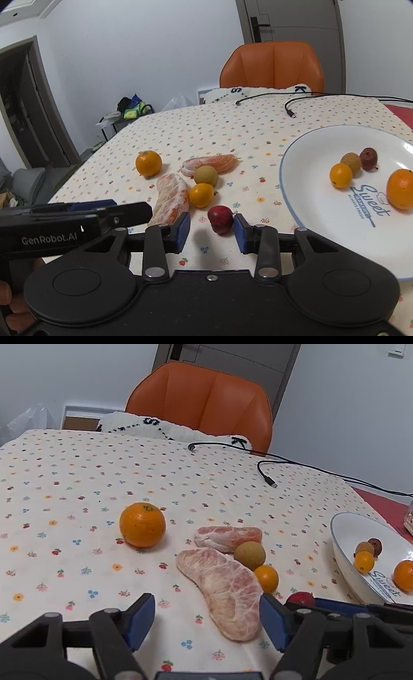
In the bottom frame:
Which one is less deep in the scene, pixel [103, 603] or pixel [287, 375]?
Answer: pixel [103, 603]
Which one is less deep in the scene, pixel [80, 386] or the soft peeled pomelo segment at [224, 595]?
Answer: soft peeled pomelo segment at [224, 595]
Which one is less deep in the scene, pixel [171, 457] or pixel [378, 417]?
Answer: pixel [171, 457]
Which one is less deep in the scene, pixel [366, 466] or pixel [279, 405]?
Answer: pixel [366, 466]
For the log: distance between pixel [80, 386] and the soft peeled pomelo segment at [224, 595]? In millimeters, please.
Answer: 1640
